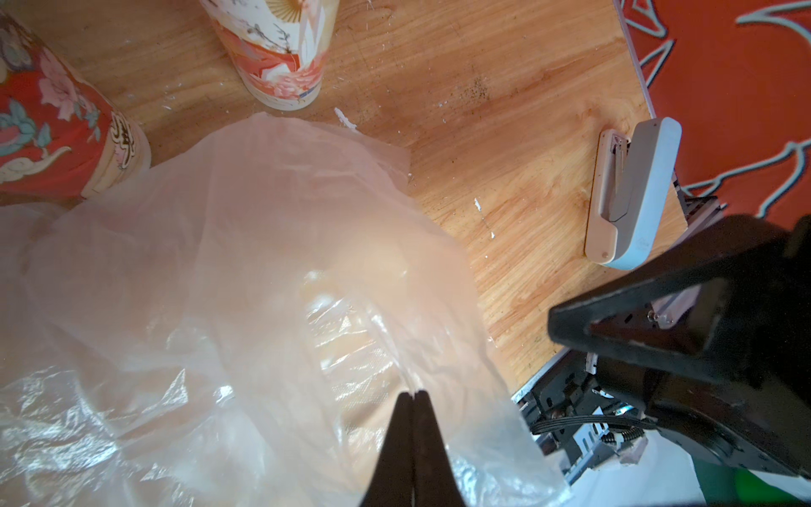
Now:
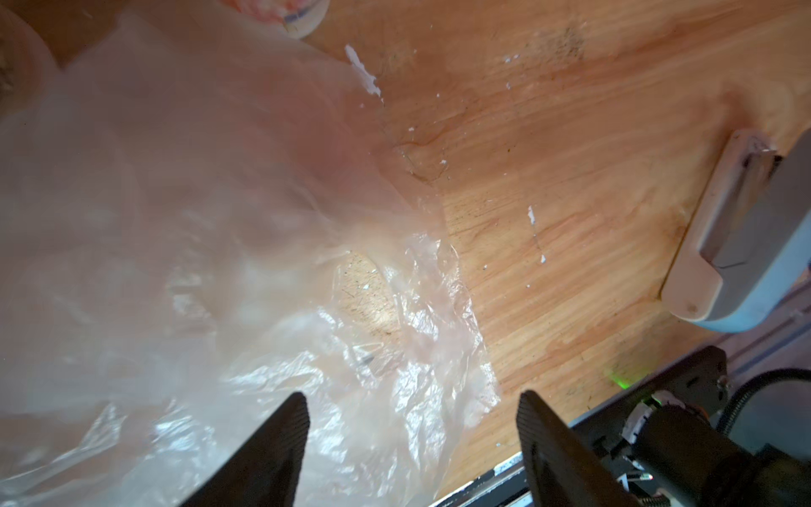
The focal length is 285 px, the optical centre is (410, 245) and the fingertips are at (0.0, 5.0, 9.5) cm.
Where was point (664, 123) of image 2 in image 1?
[553, 132]
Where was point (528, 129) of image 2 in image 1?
[463, 146]
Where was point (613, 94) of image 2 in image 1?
[514, 118]
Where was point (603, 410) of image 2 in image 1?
[566, 352]
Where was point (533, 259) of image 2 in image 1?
[486, 236]
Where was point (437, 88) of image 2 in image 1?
[398, 127]
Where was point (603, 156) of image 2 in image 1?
[517, 158]
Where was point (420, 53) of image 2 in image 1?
[383, 107]
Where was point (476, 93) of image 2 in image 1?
[424, 127]
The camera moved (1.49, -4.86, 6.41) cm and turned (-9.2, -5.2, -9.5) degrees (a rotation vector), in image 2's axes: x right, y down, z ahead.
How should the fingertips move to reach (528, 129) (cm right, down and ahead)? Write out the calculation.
In image 1: (463, 146)
Lens distortion: small, but non-square pixels can throw off triangulation
Depth by eye ~ 19.0 cm
Right of the camera ~ 7.9 cm
Down from the camera ~ -7.2 cm
Offset = (right, down, depth) - fingertips = (7.9, -7.2, 19.0) - (0.0, 5.0, 9.5) = (7.9, -12.2, 9.5) cm
Between the fingers? no
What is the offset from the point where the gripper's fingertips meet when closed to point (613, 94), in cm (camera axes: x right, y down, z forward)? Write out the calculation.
In image 1: (514, 118)
Lens distortion: small, but non-square pixels can throw off triangulation
Depth by eye ~ 20.2 cm
Right of the camera ~ 14.4 cm
Down from the camera ~ -10.0 cm
Offset = (right, down, depth) - fingertips = (14.4, -10.0, 20.2) - (0.0, 5.0, 9.5) = (14.4, -15.0, 10.7) cm
Between the fingers? no
